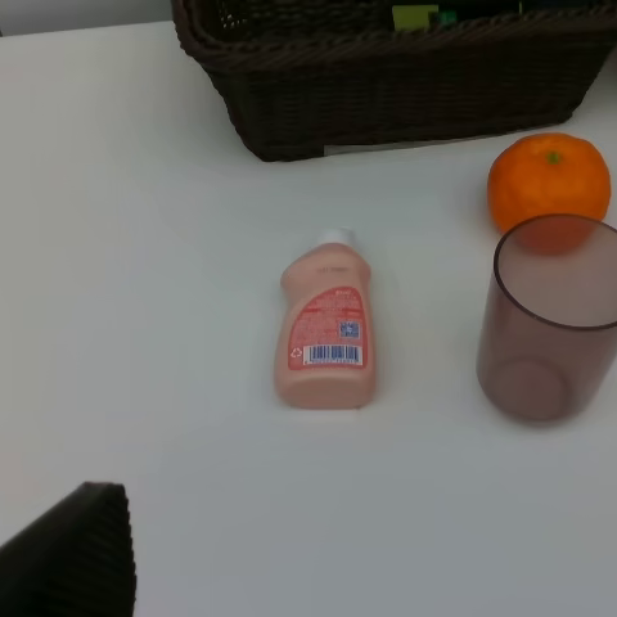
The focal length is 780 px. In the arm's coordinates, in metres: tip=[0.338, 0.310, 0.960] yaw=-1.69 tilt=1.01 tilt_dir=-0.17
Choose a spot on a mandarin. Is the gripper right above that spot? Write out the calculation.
Mandarin: pixel (548, 179)
Where the gripper would land: below the picture
Offset right in the picture ≈ 0.127 m
Offset up in the picture ≈ 0.278 m
Picture right, in the arm's axes = (cos(yaw), sin(yaw)) = (cos(-1.69), sin(-1.69)) = (-0.119, -0.993)
Picture up, in the arm's axes = (-sin(yaw), cos(yaw)) = (0.993, -0.119)
Move = offset right × picture right + offset up × picture up = 0.127 × (-0.119, -0.993) + 0.278 × (0.993, -0.119) = (0.261, -0.159) m
Target = tip + move = (0.338, 0.310) + (0.261, -0.159) = (0.599, 0.151) m
Distance to move = √(0.261² + (-0.159)²) = 0.306 m
Lined up (within 0.02 m)? 0.306 ≥ 0.02, so no
